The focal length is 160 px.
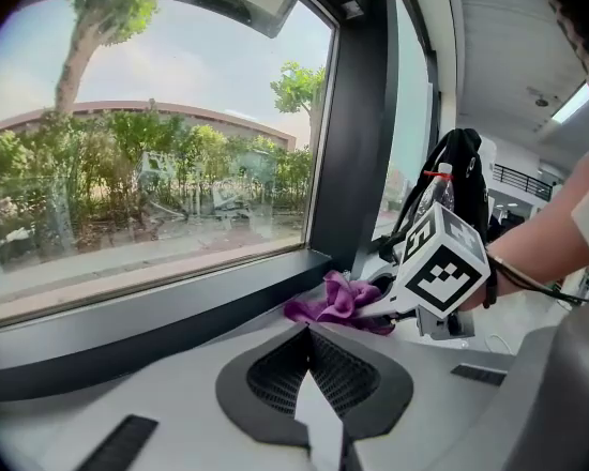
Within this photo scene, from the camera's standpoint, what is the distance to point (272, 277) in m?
0.236

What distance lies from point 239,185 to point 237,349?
0.229 m

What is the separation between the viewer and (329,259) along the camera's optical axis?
322 mm

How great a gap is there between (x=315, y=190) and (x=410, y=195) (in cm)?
41.4

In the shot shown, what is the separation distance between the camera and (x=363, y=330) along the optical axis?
20.1 centimetres

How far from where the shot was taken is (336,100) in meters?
0.270

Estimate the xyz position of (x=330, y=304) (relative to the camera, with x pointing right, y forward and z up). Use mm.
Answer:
(53, 227, -104)

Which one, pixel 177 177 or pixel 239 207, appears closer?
pixel 177 177

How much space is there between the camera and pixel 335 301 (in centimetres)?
20.9

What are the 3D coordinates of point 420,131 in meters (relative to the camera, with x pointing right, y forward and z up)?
(1.106, 1.080, 0.963)

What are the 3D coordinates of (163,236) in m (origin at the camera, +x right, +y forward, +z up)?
(-0.176, 0.186, 0.001)

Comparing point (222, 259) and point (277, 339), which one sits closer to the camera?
point (277, 339)

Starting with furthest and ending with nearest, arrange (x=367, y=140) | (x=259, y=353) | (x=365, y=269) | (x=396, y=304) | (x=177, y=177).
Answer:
(x=365, y=269) > (x=367, y=140) > (x=177, y=177) > (x=396, y=304) > (x=259, y=353)

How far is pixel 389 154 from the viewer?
0.881ft

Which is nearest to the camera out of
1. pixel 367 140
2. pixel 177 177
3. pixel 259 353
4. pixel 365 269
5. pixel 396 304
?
pixel 259 353

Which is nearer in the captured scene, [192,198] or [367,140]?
[192,198]

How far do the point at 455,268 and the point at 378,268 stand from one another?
1.166ft

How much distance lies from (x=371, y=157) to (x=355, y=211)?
0.324ft

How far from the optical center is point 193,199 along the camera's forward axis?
20.4cm

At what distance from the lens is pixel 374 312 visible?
17.4 centimetres

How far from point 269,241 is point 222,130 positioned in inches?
8.11

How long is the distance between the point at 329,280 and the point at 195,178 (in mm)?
239

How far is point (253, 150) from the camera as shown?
241 mm
